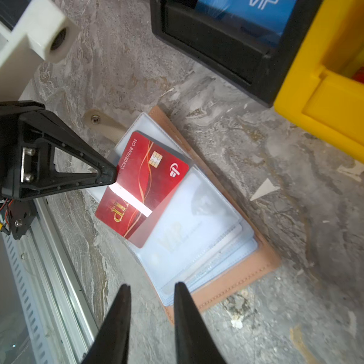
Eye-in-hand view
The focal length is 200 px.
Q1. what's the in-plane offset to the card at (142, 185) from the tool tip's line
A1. left 1.0 centimetres / up 0.9 centimetres

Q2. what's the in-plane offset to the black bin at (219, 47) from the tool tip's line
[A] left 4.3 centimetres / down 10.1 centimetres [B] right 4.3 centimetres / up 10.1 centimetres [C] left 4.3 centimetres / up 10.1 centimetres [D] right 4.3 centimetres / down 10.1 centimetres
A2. B

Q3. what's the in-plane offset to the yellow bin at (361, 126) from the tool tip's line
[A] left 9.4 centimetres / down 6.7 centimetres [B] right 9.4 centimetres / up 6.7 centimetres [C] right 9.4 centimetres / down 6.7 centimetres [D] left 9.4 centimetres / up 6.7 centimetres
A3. B

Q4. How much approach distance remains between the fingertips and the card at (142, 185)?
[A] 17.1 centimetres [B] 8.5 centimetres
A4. B

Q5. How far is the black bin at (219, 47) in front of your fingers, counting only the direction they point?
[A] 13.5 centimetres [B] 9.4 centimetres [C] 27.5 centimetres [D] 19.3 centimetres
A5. B

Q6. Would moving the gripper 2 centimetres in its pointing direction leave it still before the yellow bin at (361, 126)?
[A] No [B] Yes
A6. B

